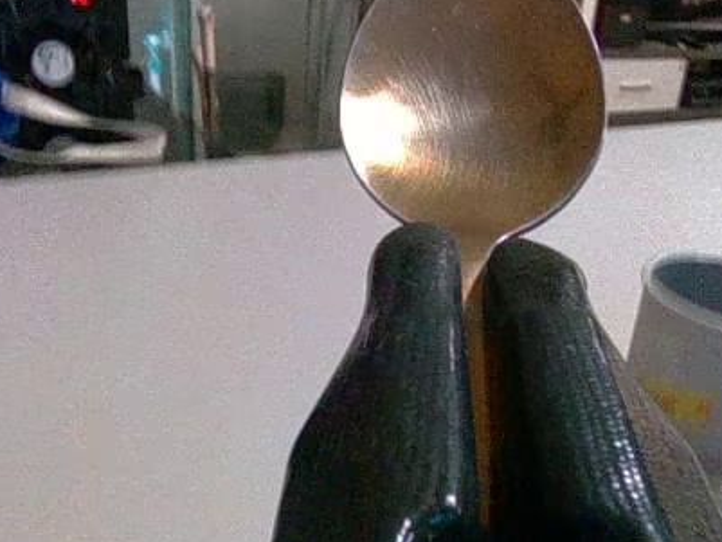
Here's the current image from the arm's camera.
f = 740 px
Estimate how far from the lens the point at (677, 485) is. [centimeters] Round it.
6 centimeters.
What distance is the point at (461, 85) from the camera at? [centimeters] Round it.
13 centimeters.
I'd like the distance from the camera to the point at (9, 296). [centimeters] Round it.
46 centimeters.
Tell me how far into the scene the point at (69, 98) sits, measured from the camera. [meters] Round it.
0.92 meters.
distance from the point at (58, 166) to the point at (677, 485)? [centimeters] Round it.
79 centimeters.
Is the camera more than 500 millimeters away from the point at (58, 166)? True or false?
True.
